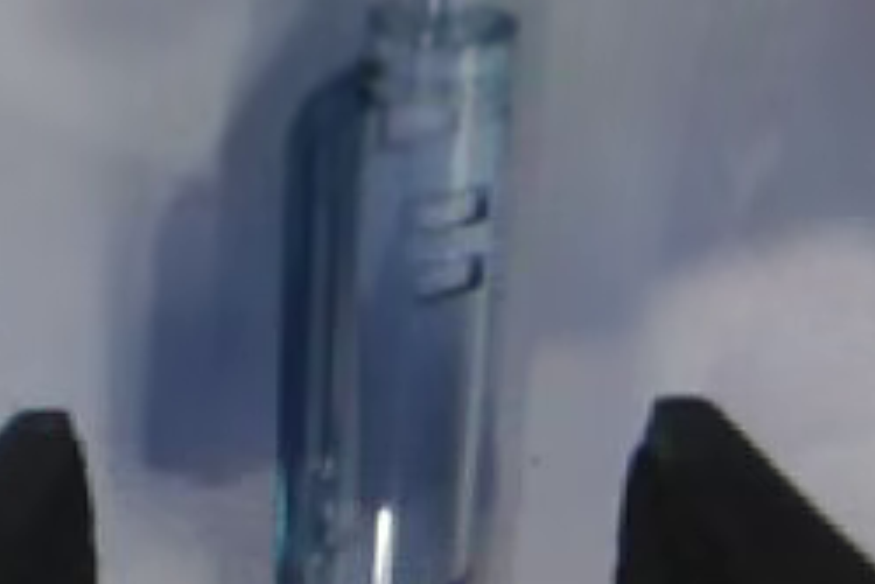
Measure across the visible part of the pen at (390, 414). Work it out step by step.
Real size ~ 1.6 cm
Edges: (280, 407), (493, 421)
Size in pixels = sqrt((493 - 280)**2 + (421 - 407)**2) = 213 px
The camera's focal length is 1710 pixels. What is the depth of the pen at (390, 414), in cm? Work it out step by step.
Depth = focal length * real size / size in pixels = 1710 * 1.6 / 213 = 12.8 cm
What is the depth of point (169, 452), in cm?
13.4
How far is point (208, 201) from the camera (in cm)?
12.9
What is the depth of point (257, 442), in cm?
13.4
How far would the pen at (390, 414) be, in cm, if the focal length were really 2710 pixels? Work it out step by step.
Depth = focal length * real size / size in pixels = 2710 * 1.6 / 213 = 20.4 cm
